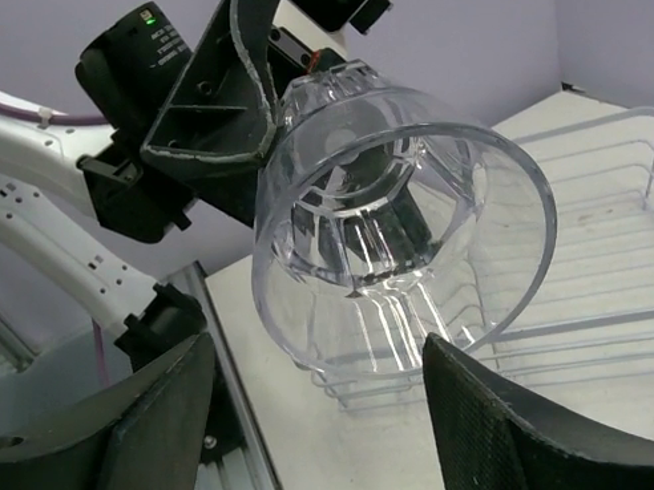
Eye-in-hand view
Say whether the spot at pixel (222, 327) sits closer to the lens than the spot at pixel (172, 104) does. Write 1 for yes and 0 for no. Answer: 0
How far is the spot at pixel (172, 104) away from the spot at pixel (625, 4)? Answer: 79.6 cm
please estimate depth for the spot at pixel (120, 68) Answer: 29.6 cm
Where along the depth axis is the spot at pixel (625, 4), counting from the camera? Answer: 77.2 cm
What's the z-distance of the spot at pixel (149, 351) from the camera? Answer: 52.0 cm
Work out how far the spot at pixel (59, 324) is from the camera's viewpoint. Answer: 81.3 cm
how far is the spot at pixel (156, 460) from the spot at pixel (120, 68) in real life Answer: 25.7 cm
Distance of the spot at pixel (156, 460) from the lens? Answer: 9.8 cm
